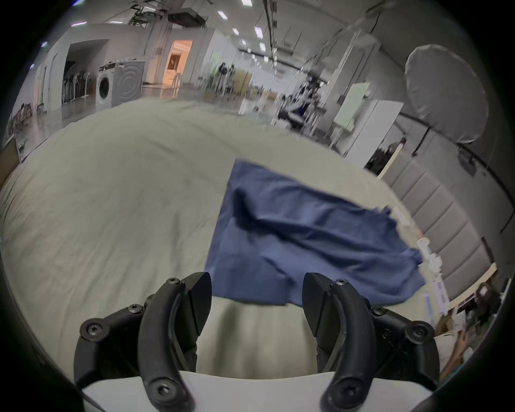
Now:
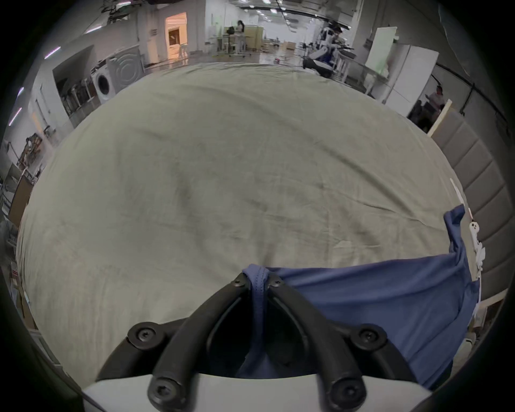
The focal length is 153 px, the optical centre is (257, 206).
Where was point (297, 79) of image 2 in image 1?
[265, 132]
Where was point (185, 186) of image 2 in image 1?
[187, 179]
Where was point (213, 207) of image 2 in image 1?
[204, 190]
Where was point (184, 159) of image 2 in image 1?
[187, 166]
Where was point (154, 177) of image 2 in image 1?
[167, 171]
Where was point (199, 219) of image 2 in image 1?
[196, 194]
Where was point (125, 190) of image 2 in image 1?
[145, 173]
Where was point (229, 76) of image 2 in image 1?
[214, 120]
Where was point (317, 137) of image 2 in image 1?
[266, 169]
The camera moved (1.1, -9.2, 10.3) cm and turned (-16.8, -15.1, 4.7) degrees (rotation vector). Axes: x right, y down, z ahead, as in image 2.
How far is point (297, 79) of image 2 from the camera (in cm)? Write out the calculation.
Match in image 1: (265, 132)
Lens distortion: too large to triangulate
Depth ≈ 38.9 cm
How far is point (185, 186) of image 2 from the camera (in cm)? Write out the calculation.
Match in image 1: (187, 179)
Lens distortion: too large to triangulate
Depth ≈ 14.0 cm
